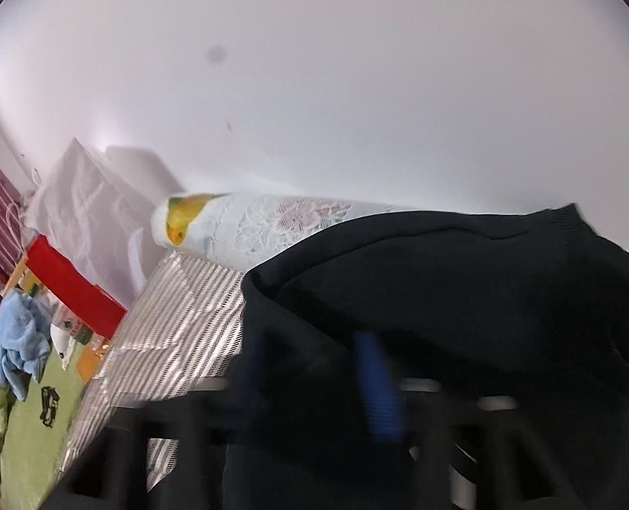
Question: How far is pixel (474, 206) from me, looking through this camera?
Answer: Around 12.7 cm.

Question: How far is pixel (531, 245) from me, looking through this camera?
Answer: Around 10.1 cm.

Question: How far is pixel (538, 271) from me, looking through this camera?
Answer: Around 9.5 cm.

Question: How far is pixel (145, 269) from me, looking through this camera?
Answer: Around 30.7 cm.

